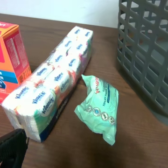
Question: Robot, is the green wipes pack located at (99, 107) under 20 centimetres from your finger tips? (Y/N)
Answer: Y

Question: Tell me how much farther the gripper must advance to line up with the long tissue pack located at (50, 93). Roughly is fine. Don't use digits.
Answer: twelve centimetres

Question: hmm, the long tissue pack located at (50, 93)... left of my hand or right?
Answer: left

